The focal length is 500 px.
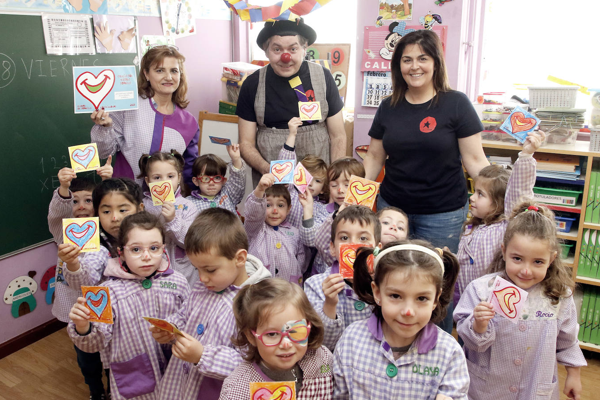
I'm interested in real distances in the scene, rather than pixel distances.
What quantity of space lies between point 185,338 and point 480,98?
304 cm

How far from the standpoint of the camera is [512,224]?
1.92 m

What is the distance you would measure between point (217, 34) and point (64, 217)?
2725 millimetres

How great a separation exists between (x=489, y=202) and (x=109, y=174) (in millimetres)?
1876

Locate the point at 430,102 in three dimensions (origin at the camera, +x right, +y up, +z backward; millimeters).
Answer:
(644, 484, -2468)

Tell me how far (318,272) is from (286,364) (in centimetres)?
117

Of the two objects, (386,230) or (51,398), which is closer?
(386,230)

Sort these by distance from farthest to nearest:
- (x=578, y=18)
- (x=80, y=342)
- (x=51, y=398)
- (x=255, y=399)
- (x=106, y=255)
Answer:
1. (x=578, y=18)
2. (x=51, y=398)
3. (x=106, y=255)
4. (x=80, y=342)
5. (x=255, y=399)

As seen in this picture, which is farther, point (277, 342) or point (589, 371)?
point (589, 371)

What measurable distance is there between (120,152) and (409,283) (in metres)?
2.06

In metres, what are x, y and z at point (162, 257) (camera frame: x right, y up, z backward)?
(-0.58, -0.24, -2.12)

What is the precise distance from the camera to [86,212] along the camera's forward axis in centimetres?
269

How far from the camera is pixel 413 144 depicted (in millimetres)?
2477

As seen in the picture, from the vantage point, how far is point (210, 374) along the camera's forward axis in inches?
64.7

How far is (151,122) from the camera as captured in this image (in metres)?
2.83

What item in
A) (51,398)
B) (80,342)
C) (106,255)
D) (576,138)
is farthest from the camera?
(576,138)

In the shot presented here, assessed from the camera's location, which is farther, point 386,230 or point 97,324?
point 386,230

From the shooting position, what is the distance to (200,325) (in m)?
1.83

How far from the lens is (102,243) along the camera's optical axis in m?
2.29

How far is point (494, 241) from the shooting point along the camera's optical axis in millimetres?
2280

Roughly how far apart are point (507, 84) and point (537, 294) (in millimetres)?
3102

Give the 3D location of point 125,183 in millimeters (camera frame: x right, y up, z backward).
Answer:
(-846, 81, -2415)

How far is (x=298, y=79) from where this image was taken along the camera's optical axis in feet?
9.52
